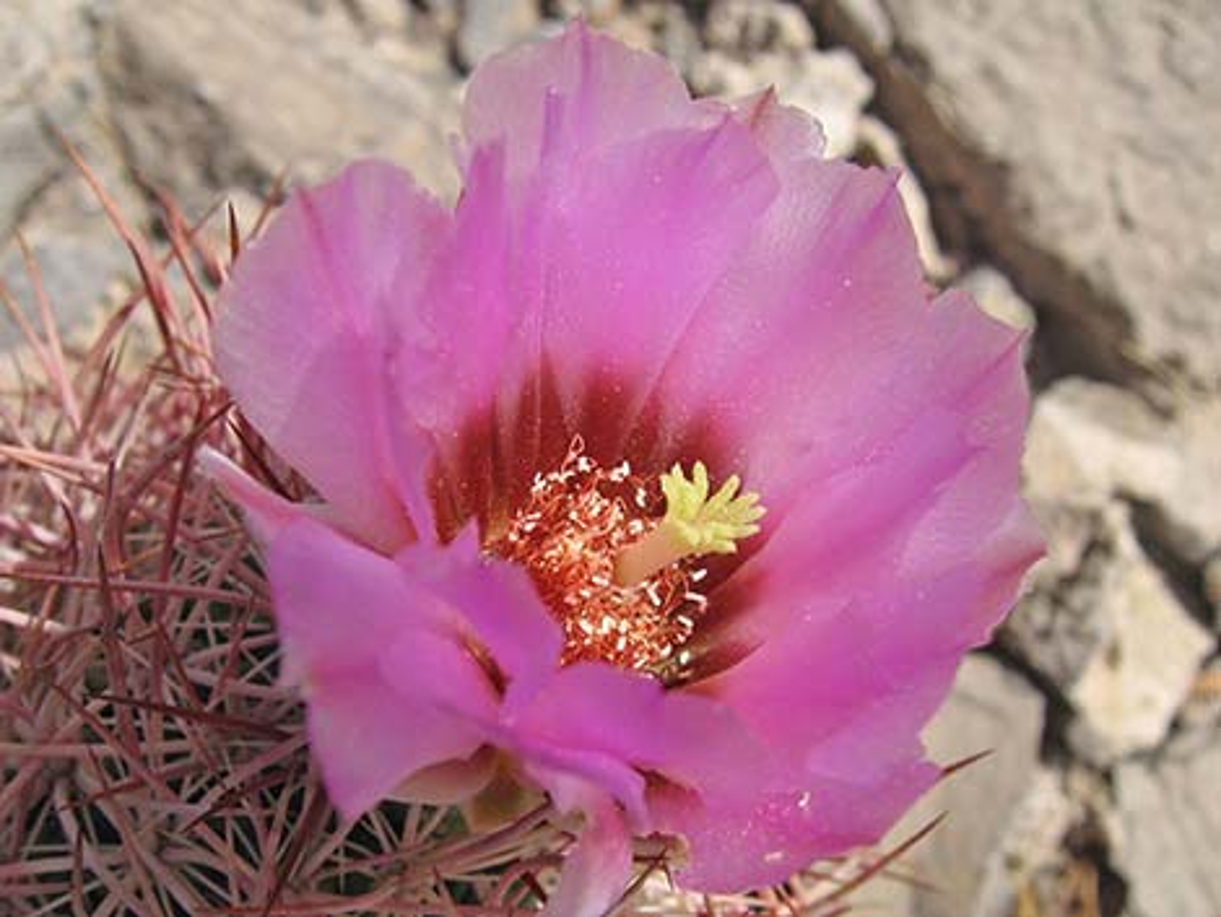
1. dist the flower center near 624,554 to the yellow stigma near 692,523 in millimetres?
8 mm.
2. How far does the yellow stigma near 692,523 lie from the point of view of this shot?
(A) 109 mm (B) 193 mm
(B)
3. Estimate depth: the flower center near 624,554.
(A) 109 mm (B) 199 mm (C) 60 mm
(B)
4. Pixel 562,523 and pixel 489,232: which of them is farther from the lens?
(A) pixel 562,523 (B) pixel 489,232
(A)
5. What's the camera depth reading for pixel 562,84?
(A) 701 mm (B) 1366 mm (C) 360 mm (D) 184 mm
(D)
